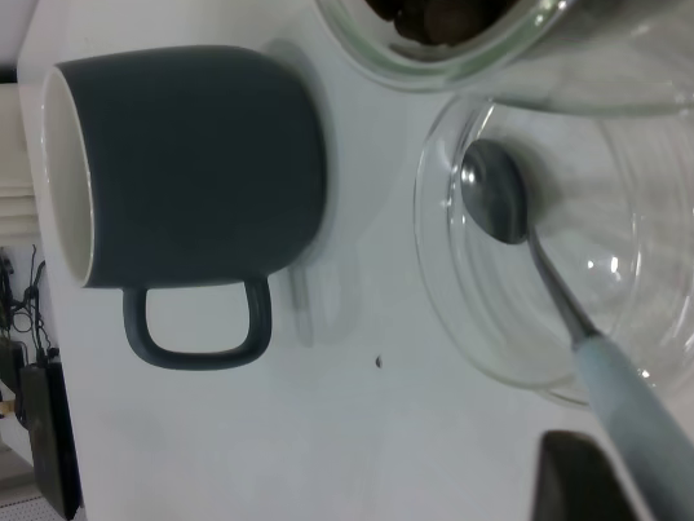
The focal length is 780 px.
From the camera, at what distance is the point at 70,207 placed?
0.32 metres

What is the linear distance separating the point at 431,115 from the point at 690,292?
9.8 centimetres

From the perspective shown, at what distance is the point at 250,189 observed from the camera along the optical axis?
280 millimetres

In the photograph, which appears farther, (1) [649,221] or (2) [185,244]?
(2) [185,244]

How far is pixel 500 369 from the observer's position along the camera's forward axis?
227 mm

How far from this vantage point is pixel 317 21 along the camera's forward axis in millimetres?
291

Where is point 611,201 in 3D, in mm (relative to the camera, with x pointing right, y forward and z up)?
(61, 185, 14)

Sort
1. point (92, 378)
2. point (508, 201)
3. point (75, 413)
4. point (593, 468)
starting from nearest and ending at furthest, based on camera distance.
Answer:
point (593, 468), point (508, 201), point (92, 378), point (75, 413)

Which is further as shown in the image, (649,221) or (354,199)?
(354,199)

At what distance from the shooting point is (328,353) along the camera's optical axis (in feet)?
1.04

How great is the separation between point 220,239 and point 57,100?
8.4 centimetres

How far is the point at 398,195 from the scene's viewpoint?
0.26 m

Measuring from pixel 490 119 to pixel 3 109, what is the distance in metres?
0.77

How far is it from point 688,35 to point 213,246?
17.1 cm

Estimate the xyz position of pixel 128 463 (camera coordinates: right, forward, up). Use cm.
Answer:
(-18.1, 64.9, -16.8)

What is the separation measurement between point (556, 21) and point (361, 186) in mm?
184

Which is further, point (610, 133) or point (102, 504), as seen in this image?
point (102, 504)

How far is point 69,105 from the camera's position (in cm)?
29.4

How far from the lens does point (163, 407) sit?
537 mm

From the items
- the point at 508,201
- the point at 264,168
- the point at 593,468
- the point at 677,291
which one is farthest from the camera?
the point at 264,168

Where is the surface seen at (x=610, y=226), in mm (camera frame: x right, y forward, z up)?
(62, 186, 8)

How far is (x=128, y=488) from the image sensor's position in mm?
661

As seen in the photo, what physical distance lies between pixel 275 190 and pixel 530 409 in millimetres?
122
